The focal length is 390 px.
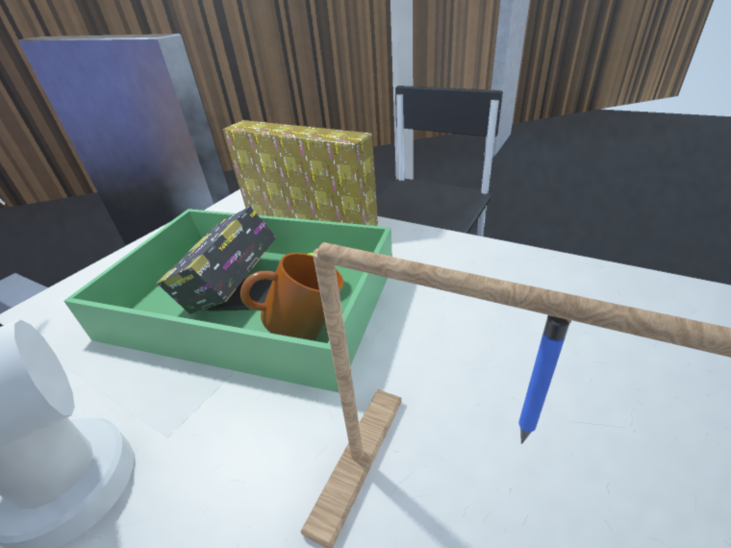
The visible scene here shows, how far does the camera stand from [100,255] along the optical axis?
92.61 inches

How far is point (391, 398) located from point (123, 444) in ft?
0.915

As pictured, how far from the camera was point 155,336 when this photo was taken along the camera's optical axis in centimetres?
51.2

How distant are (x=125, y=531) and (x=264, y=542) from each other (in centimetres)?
13.2

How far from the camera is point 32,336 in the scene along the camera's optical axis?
13.34 inches

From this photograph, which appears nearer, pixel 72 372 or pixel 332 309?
pixel 332 309

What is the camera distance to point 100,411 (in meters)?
0.472

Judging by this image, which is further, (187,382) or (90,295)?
(90,295)

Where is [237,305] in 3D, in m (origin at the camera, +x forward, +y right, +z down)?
(0.593, -0.193, 0.047)

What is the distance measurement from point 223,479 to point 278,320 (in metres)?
0.178

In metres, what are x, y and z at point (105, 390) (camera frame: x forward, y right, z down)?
(0.497, -0.325, 0.145)

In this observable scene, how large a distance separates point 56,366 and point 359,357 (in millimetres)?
309

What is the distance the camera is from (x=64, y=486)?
14.16 inches

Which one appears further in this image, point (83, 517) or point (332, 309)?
point (83, 517)

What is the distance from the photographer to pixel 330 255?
0.781ft

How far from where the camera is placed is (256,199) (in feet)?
2.574

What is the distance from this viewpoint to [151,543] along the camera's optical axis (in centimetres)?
35.4
